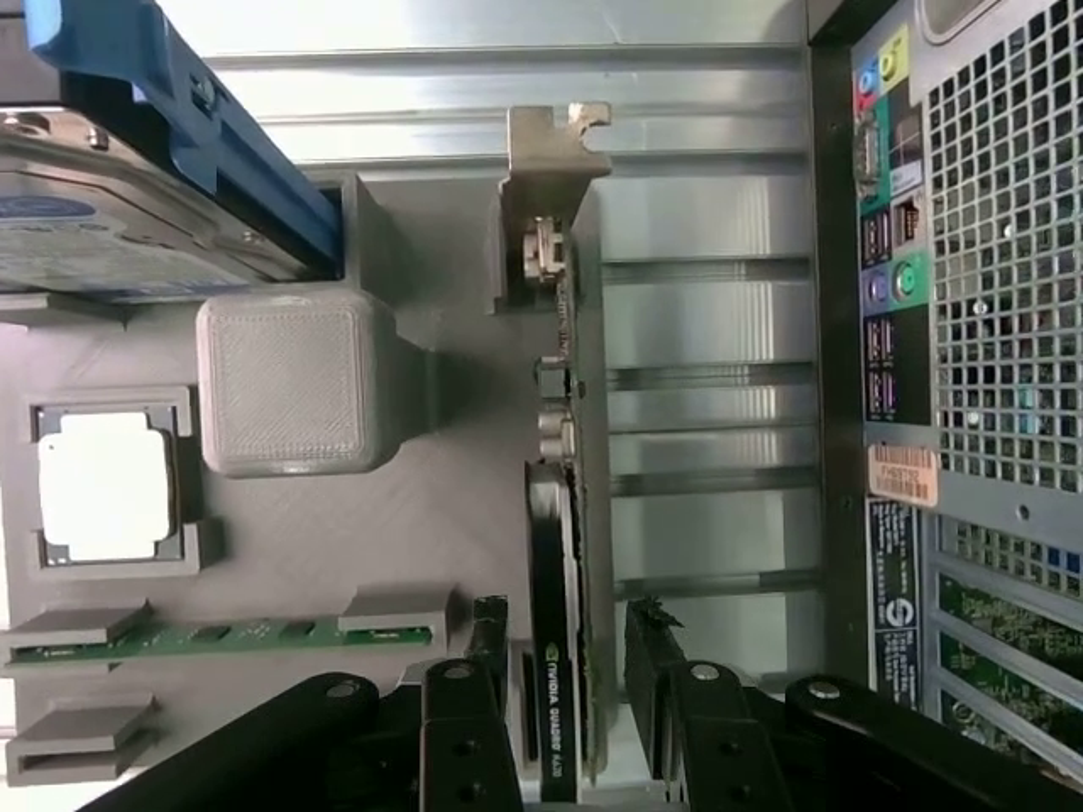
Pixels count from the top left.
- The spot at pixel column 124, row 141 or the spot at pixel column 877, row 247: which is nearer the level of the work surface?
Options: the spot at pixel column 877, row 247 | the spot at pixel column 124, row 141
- the spot at pixel column 877, row 247
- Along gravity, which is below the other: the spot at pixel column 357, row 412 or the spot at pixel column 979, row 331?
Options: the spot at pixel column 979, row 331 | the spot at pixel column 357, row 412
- the spot at pixel column 979, row 331
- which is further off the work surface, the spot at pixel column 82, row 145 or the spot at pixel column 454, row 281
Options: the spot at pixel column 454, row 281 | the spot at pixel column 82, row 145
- the spot at pixel column 82, row 145
